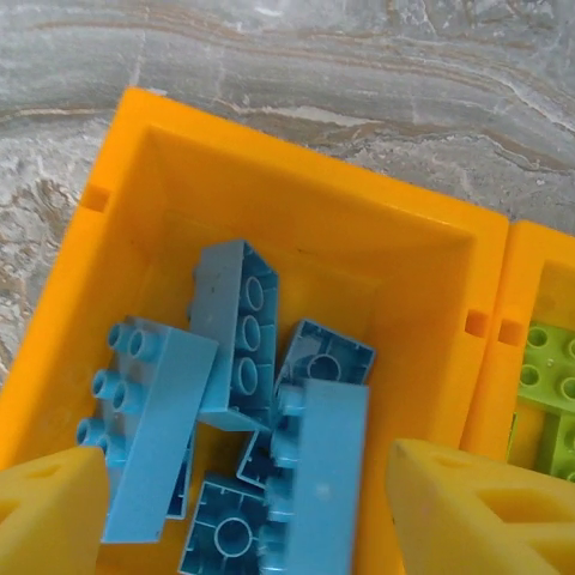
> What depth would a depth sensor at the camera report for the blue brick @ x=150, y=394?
0.135 m.
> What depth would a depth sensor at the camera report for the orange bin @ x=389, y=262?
0.169 m.
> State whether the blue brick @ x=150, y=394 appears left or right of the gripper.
Left.
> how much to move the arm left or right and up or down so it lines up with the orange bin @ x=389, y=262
0.053 m to the right; 0.008 m up.
